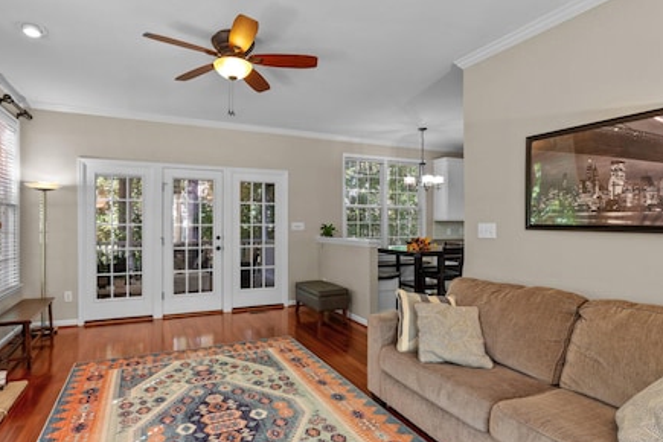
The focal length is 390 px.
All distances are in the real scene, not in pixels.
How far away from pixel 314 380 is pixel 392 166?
4.36 m

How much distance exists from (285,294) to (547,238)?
12.2ft

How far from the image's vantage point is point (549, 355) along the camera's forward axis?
221 cm

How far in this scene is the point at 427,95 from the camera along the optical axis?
4277 millimetres

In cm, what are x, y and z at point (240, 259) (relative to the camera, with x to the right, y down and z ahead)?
(-129, 54, 536)

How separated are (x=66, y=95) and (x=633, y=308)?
5.11 meters

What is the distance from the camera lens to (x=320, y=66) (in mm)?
3488

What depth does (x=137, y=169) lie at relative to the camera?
4746 millimetres

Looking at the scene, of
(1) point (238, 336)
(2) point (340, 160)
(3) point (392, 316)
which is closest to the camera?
(3) point (392, 316)

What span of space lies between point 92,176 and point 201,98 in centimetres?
168

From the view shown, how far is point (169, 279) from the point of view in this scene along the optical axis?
4926mm

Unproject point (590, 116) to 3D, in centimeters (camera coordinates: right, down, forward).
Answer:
(157, -64, 252)

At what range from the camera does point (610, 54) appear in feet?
7.97

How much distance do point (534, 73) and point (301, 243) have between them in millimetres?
3743

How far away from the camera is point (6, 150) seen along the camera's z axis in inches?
150

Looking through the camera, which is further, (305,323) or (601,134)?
(305,323)

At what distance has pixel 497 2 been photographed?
2521 millimetres

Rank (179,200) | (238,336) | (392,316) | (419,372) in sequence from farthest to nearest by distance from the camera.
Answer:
(179,200) → (238,336) → (392,316) → (419,372)

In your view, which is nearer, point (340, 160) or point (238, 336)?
point (238, 336)

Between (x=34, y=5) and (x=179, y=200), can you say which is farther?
(x=179, y=200)

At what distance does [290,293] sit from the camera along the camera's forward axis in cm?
567

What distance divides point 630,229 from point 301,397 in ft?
7.53

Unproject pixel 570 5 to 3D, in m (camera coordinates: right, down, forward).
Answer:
(1.47, -1.33, 2.55)
